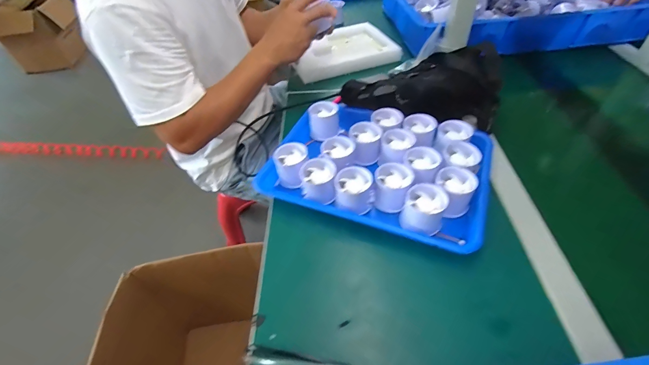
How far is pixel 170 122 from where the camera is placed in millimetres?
560

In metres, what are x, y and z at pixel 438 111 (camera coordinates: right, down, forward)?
(0.218, -0.136, 0.605)

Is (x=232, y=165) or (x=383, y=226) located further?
(x=232, y=165)

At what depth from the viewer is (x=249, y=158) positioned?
0.797m

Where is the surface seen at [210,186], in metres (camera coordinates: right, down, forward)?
(-0.304, 0.010, 0.842)

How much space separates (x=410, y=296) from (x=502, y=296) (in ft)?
0.352

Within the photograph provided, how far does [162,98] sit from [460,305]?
1.794 ft

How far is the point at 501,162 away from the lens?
1.689 feet

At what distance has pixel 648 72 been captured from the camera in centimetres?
69.6

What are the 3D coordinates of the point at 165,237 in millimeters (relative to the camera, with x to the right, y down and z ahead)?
(-975, 339, 1934)

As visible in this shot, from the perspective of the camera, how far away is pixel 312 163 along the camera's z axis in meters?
0.480

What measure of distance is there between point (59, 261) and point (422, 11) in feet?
7.398

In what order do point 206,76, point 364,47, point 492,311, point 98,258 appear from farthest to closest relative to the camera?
point 98,258 → point 364,47 → point 206,76 → point 492,311

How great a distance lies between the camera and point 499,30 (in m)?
0.732

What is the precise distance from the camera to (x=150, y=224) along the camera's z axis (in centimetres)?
189.3

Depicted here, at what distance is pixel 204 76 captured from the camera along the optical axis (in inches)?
25.00

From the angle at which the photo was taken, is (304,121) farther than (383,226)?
Yes

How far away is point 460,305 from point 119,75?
24.09 inches

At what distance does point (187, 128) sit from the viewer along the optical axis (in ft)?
1.873

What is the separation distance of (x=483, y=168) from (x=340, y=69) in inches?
16.35

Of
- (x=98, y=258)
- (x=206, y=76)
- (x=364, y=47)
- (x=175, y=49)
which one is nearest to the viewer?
(x=175, y=49)

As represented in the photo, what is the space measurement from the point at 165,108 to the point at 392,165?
0.395 meters

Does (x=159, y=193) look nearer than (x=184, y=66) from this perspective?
No
